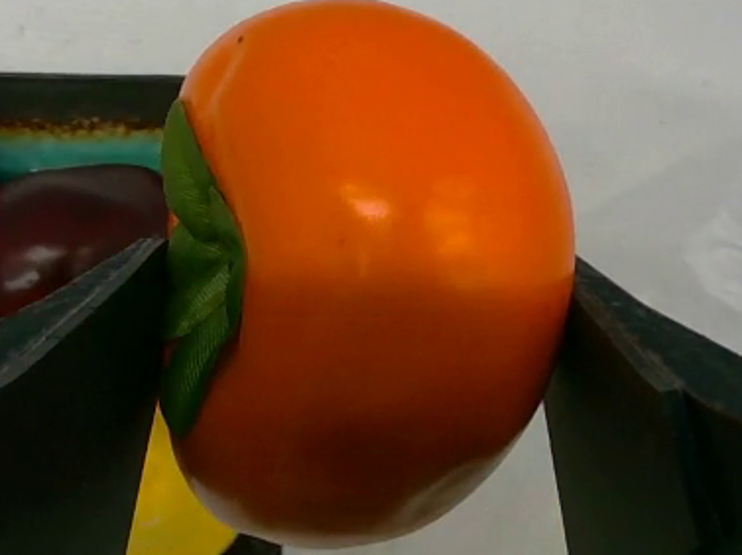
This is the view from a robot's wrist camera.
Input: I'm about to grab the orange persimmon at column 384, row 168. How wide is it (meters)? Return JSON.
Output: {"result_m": 0.049}
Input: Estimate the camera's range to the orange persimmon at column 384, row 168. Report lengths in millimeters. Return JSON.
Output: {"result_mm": 105}
